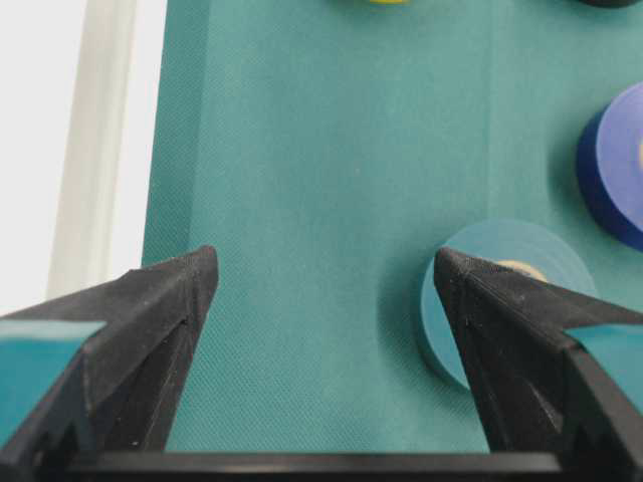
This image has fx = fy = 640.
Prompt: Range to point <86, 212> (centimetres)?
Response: 24.8 centimetres

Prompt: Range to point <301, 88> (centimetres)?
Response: 27.1 centimetres

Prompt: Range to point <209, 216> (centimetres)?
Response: 25.4 centimetres

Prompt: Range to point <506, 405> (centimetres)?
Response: 12.8 centimetres

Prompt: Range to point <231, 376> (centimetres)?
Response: 24.1 centimetres

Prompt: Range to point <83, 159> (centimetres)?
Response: 25.3 centimetres

